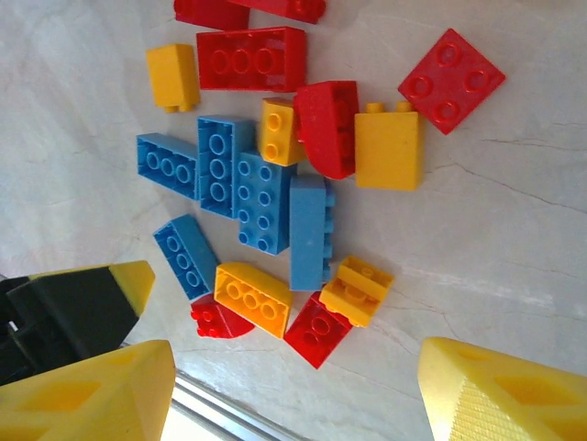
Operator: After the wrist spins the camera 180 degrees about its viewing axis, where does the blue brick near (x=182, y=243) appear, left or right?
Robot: right
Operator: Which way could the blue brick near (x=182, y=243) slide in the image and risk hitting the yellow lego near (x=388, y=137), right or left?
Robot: right
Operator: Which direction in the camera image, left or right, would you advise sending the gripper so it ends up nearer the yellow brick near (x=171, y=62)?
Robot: left
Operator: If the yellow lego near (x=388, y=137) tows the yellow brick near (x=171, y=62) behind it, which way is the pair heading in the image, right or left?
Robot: right
